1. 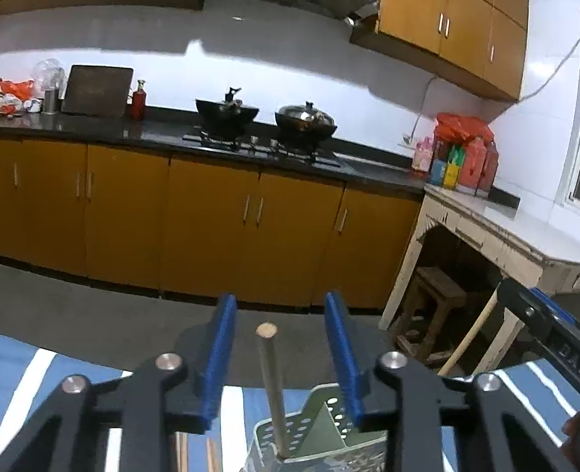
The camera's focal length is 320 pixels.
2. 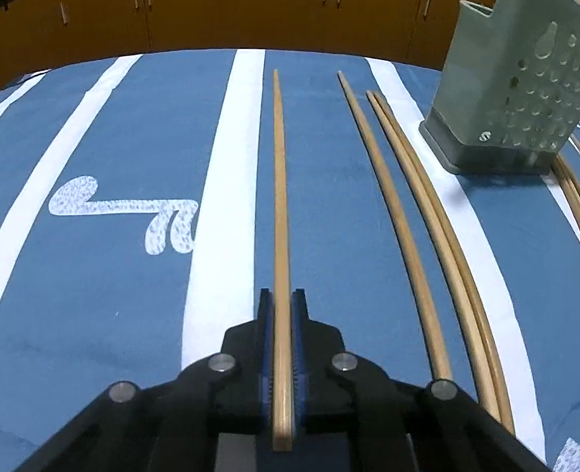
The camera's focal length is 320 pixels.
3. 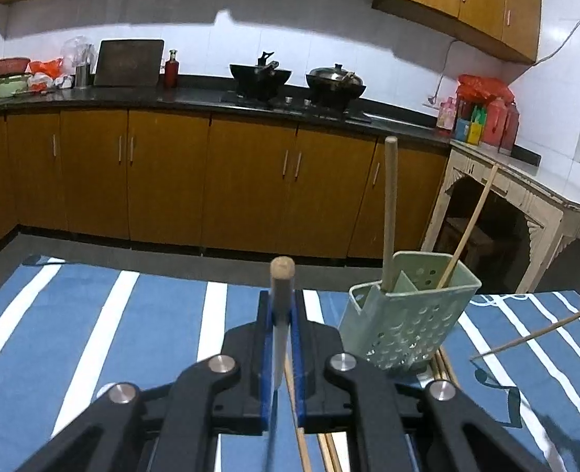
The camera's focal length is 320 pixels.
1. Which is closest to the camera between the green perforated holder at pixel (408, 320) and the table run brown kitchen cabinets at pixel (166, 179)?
green perforated holder
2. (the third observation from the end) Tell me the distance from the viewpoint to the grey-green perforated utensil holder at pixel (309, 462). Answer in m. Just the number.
0.18
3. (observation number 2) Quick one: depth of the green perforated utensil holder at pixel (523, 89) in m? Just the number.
0.14
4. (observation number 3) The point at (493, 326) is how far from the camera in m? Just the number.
0.46
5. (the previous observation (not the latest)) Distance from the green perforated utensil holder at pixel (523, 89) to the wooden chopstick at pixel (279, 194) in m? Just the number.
0.16
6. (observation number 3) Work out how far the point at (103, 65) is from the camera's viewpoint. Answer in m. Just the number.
1.47
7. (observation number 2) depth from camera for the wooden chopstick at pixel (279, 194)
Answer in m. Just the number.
0.17
